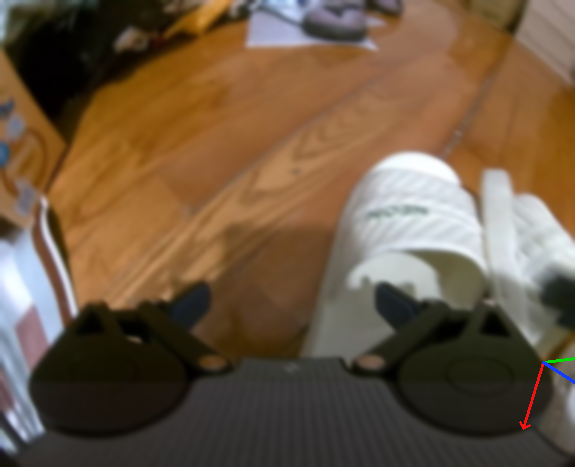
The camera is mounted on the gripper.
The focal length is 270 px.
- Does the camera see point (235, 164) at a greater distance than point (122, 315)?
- yes
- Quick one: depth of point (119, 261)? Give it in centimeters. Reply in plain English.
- About 21.7 cm.
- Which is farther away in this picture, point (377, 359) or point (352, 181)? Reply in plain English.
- Probably point (352, 181).
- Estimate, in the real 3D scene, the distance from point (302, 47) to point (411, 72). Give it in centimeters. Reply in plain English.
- I get 18.9 cm.
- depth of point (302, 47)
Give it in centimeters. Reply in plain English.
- About 38.2 cm.
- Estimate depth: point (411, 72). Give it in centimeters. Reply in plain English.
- 36.4 cm from the camera.
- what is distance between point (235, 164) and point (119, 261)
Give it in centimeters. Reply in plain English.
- ~15.4 cm
